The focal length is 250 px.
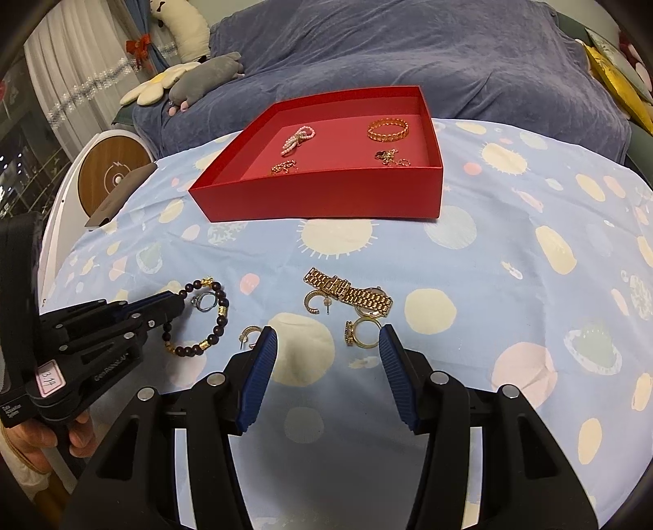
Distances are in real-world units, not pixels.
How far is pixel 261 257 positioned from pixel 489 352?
0.614 feet

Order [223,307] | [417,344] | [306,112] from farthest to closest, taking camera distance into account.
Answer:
[306,112]
[223,307]
[417,344]

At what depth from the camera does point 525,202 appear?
0.179 metres

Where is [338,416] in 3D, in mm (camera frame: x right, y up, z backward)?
(7, -87, -124)

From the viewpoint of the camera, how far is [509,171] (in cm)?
21.0

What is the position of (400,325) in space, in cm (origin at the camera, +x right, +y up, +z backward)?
(4.6, -3.9, -15.0)

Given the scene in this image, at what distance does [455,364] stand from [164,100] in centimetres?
149.2

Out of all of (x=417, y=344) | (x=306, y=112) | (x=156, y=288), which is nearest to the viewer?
(x=417, y=344)

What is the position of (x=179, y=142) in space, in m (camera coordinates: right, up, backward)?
(-0.689, 0.568, -0.925)

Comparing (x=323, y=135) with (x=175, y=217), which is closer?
(x=175, y=217)

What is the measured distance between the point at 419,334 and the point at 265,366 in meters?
0.094

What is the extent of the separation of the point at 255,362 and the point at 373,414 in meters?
0.076

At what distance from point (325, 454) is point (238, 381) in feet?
0.256

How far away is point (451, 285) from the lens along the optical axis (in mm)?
157

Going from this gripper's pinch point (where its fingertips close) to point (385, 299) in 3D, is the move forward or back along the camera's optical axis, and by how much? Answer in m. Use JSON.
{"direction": "forward", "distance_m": 0.032}

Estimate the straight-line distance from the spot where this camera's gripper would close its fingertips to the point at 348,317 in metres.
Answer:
0.034

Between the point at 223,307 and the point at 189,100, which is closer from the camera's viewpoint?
the point at 223,307

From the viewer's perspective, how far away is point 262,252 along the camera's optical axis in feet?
0.699

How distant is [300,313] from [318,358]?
0.036 m

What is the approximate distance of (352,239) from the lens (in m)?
0.199

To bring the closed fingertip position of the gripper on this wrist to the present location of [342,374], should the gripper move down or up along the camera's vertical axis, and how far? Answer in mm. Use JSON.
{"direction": "down", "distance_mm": 29}

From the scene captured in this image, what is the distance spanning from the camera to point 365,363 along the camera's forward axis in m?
0.140

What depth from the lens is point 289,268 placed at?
196 mm

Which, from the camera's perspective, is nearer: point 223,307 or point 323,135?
point 223,307

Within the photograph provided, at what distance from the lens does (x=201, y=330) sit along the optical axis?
17.8 centimetres

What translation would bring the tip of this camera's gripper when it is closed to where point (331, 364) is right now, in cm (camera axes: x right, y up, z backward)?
(0.2, -2.4, -1.5)

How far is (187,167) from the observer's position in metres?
0.387
